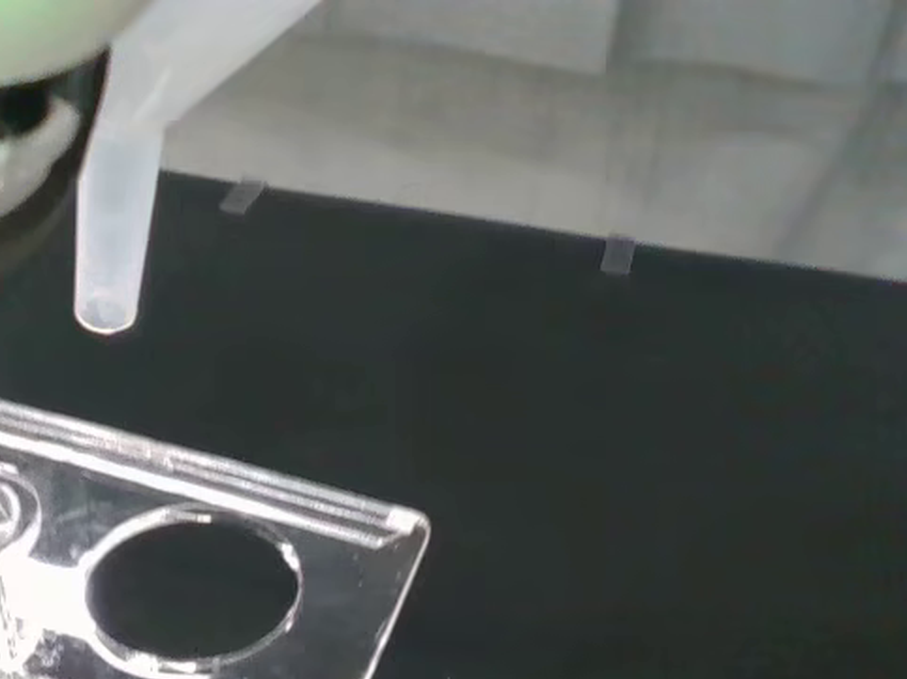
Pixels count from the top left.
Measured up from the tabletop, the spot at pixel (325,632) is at 182 millimetres.
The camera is 359 millimetres above the tabletop.
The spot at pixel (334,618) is 182 millimetres above the tabletop.
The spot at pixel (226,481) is 183 millimetres above the tabletop.
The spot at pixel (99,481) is 187 millimetres above the tabletop.
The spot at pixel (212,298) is 0 millimetres above the tabletop.
